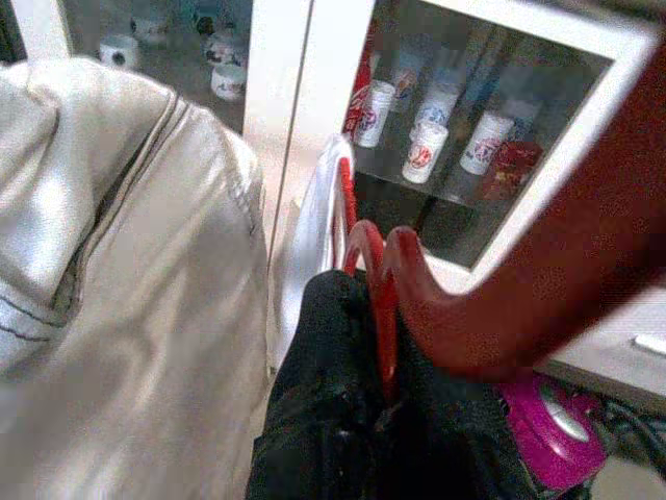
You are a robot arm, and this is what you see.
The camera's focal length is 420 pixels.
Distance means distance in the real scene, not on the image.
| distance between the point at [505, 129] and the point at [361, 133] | 205 millimetres |
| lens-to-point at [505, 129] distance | 601 millimetres |
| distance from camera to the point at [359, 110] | 568 millimetres |
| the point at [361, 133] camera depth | 611 millimetres |
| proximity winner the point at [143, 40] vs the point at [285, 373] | the point at [285, 373] |
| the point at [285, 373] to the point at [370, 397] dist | 13 millimetres |
